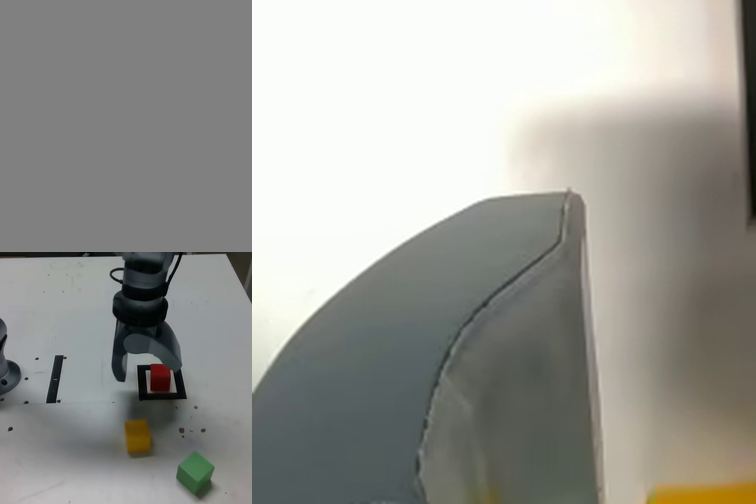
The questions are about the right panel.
What distance separates pixel [524, 45] from the camera (cm)?
Answer: 19.1 cm
From the camera, how far is pixel [577, 1] (cm)?
Answer: 18.4 cm
Checking: how far is pixel [650, 337] from my camera right now (cm)?
Answer: 22.6 cm
